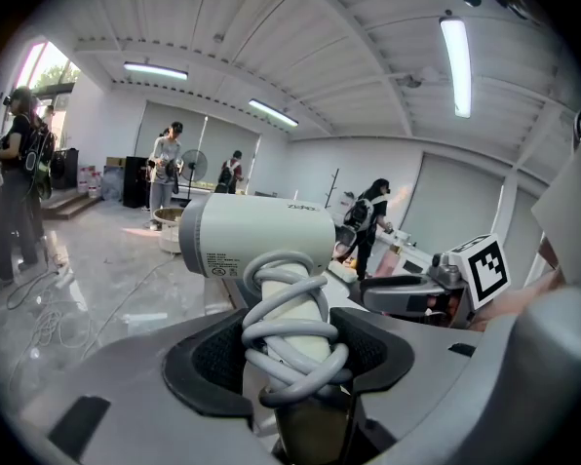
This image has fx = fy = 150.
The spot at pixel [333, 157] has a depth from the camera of 3.53 m.
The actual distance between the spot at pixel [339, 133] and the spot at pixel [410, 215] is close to 2.59 m.
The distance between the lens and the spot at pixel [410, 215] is 2.34 m.
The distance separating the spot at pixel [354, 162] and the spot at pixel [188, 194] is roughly 4.22 m.
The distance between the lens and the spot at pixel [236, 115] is 3.55 m.
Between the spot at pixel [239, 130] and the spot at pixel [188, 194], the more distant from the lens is the spot at pixel [239, 130].
